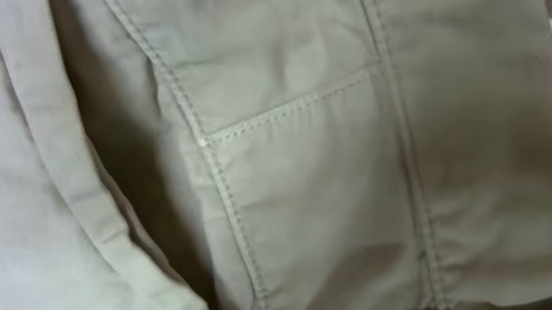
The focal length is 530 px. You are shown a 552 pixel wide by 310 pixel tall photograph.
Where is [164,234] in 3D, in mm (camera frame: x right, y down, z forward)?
(-38, 28, 190)

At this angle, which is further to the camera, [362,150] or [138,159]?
[138,159]

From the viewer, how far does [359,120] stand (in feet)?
0.531

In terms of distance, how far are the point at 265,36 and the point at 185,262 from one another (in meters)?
0.082

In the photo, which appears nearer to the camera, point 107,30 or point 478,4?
point 478,4

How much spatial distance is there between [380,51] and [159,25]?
7.0cm

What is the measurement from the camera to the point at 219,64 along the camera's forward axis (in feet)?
0.566

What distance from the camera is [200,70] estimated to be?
0.174 m

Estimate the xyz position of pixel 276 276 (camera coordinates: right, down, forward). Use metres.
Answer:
(0.001, 0.040, 0.174)

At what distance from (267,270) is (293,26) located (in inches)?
3.07

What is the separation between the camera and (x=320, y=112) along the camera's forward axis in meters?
0.165

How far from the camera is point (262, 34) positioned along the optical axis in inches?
6.62

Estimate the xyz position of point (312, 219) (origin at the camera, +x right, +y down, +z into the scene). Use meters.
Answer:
(0.012, 0.021, 0.169)

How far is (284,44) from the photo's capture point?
0.167m

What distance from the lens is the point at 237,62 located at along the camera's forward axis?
17.1 centimetres

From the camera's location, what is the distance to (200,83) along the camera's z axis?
0.175m

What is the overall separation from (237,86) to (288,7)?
2.9cm

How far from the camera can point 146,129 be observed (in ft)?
0.610

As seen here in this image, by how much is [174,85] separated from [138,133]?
23mm

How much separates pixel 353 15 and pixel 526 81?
55 millimetres

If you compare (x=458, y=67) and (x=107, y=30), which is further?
(x=107, y=30)
